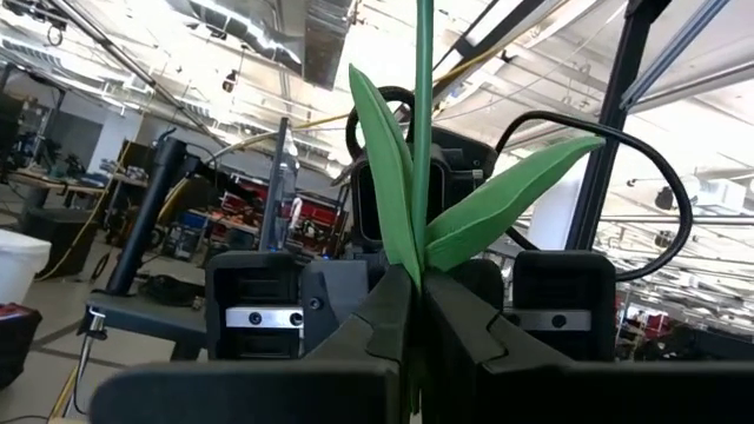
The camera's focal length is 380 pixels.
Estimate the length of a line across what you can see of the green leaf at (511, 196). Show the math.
Physical size ≈ 1.4 cm
Edge pixels: (496, 175), (522, 212)
Size in the image = √((522 - 496)² + (212 - 175)²) = 45 px
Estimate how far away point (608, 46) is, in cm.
303.0
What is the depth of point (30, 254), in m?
2.293
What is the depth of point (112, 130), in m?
4.822
